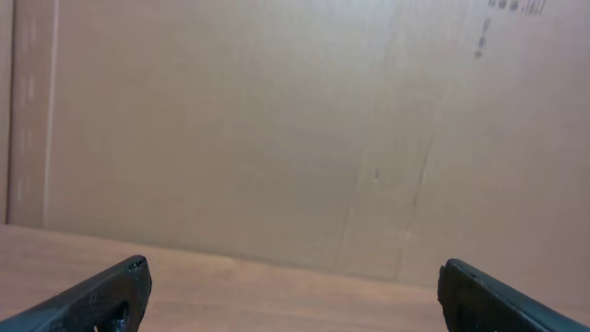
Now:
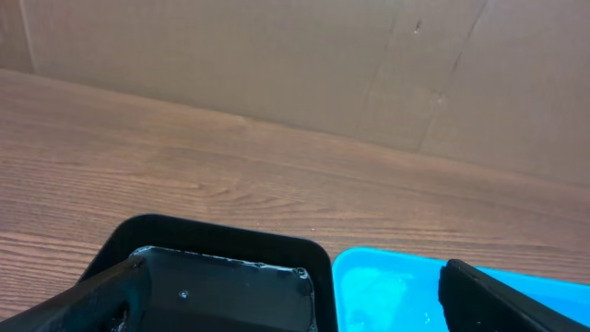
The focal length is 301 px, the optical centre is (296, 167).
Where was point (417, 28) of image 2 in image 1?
[376, 178]
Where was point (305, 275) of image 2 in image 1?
out of view
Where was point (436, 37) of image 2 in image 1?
[393, 184]
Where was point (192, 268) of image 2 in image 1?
out of view
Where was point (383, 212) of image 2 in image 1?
out of view
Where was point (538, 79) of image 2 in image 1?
[486, 212]
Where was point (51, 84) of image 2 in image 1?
[56, 238]
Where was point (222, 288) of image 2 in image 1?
out of view
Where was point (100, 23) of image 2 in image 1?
[111, 184]
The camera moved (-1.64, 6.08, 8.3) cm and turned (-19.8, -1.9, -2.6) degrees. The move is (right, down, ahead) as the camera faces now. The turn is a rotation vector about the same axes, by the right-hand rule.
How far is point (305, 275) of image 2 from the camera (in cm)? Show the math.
In image 1: out of view, so can't triangulate
Depth by eye ≈ 28.6 cm
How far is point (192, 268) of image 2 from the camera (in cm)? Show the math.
In image 1: out of view, so can't triangulate
Depth by eye ≈ 26.9 cm
